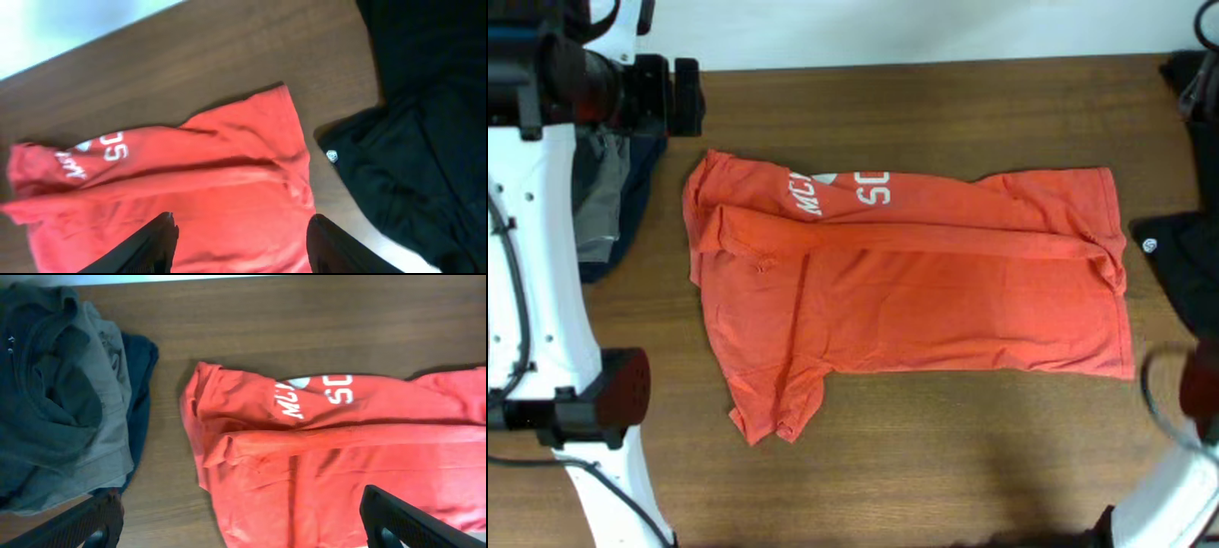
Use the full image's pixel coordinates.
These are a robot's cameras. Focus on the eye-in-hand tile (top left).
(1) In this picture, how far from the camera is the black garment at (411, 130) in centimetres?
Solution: It's roughly 35.8 cm from the lens.
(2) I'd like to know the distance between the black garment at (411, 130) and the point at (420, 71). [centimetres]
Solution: I'd say 9.0 cm.
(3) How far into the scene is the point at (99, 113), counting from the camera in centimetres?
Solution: Looks like 51.4 cm.
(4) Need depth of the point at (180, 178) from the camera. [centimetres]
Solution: It's roughly 45.3 cm from the lens.
